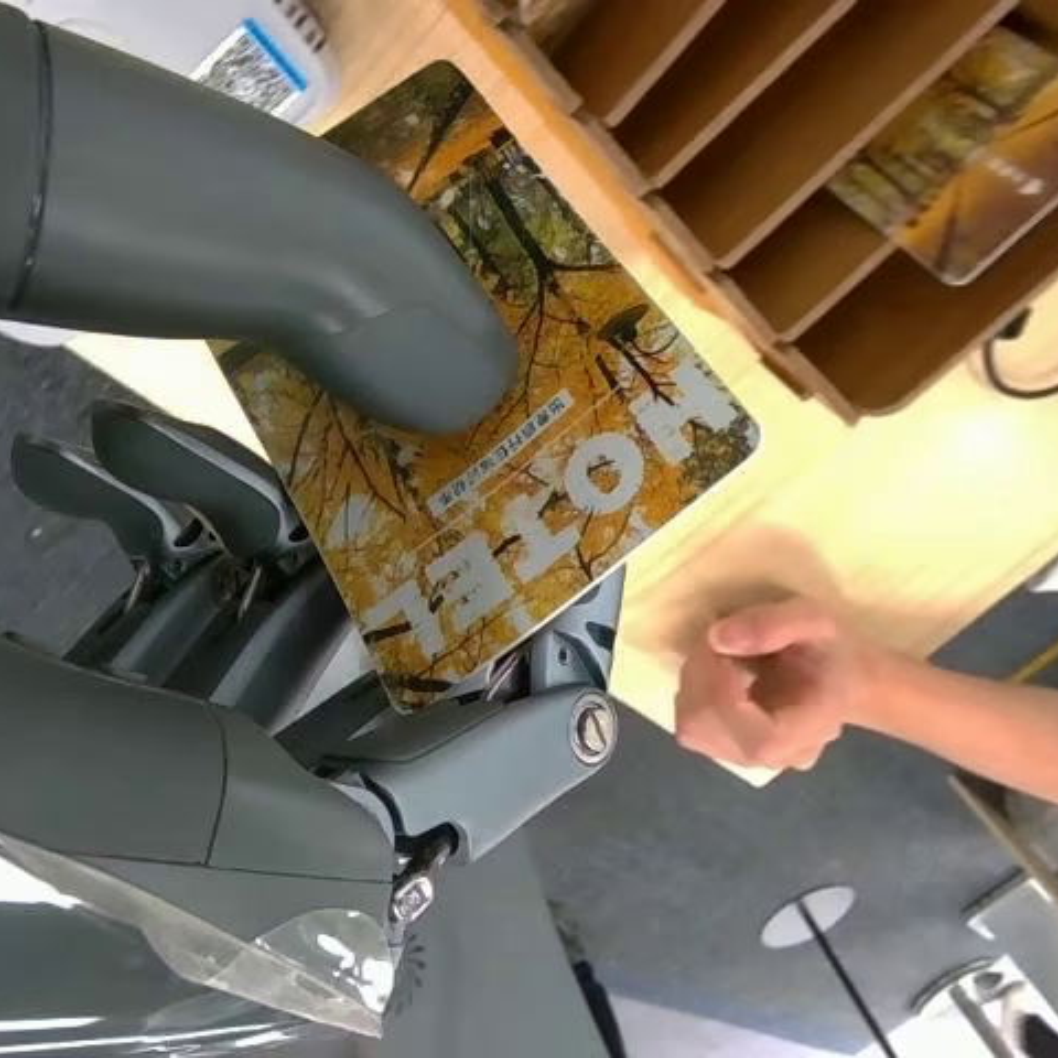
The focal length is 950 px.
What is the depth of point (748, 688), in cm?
45.7
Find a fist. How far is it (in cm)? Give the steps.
Location: (776, 671)
Opposite edges: (720, 758), (825, 613)
Apparent size = √((825 - 720)² + (758 - 613)²) = 179 px
Physical size ≈ 8.6 cm
Depth = focal length · physical size / apparent size = 950 · 8.6 / 179 = 45.6 cm
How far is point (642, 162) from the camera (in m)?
0.23
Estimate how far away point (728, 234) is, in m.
0.23
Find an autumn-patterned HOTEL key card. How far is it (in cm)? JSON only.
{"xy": [510, 541], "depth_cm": 12.6}
